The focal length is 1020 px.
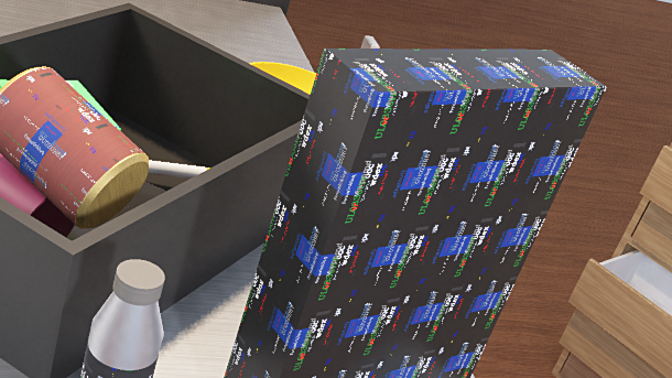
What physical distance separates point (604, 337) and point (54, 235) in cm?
188.0

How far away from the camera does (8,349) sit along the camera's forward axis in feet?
2.362

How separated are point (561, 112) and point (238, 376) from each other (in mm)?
287

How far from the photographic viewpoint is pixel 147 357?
63.1 cm

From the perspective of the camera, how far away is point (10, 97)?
0.734m

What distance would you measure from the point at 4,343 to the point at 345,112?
0.314 meters

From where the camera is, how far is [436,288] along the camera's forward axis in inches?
28.26

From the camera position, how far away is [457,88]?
2.011ft

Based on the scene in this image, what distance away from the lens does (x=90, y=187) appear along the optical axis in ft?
2.355

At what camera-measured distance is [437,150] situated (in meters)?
0.631

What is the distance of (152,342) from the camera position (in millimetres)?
630

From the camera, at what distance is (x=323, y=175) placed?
61.8 cm

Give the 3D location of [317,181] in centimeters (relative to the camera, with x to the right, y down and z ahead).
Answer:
(-1.1, -0.5, 62.3)

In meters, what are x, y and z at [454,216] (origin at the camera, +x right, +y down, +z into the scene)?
(0.079, 0.018, 0.681)

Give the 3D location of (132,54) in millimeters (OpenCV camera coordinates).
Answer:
(-212, -140, 1055)

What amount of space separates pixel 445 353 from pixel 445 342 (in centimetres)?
1.3

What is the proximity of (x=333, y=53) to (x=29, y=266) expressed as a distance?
25.7 centimetres
